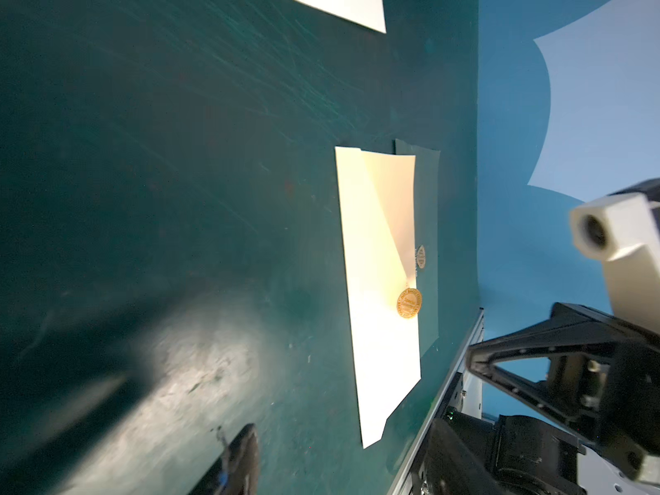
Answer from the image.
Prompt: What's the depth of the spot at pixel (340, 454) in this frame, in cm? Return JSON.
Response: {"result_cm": 20}

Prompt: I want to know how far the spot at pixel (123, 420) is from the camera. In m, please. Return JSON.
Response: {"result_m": 0.10}

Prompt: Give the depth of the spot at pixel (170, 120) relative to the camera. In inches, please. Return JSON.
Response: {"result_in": 4}

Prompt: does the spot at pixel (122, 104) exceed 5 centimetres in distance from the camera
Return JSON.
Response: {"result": true}

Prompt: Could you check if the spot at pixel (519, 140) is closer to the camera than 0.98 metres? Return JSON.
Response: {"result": true}

